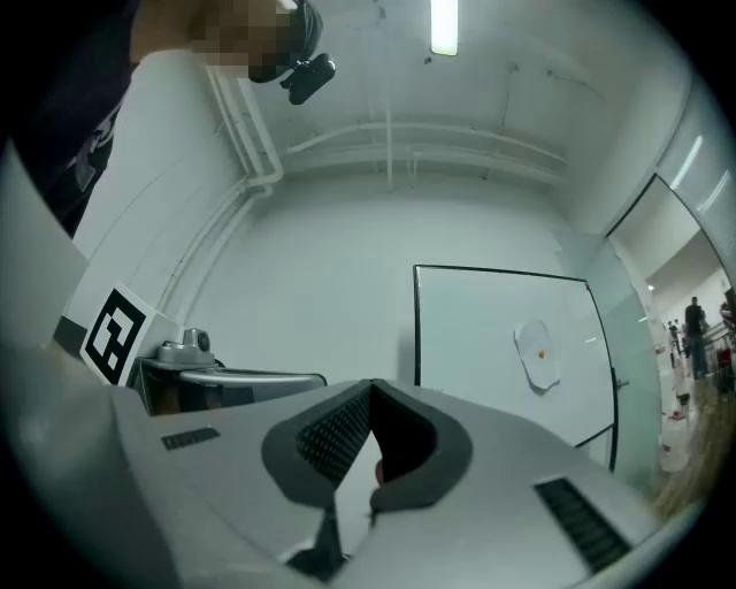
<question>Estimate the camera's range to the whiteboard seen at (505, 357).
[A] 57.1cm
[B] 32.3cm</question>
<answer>A</answer>
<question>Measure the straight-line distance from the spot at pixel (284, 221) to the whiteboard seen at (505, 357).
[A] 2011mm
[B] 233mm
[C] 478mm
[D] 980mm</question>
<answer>A</answer>
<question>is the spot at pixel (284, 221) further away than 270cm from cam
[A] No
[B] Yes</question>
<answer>A</answer>
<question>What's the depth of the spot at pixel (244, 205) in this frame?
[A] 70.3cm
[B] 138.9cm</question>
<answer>B</answer>
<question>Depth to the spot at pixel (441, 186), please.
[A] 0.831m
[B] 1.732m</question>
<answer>B</answer>
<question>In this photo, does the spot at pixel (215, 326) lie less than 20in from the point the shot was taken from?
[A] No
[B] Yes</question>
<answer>A</answer>
